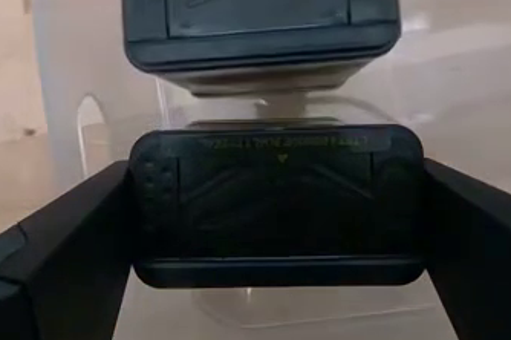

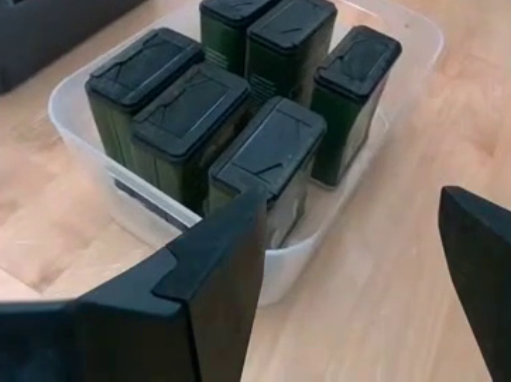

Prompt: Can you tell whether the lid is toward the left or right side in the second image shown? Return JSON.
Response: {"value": "right"}

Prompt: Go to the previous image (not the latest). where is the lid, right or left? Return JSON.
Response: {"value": "left"}

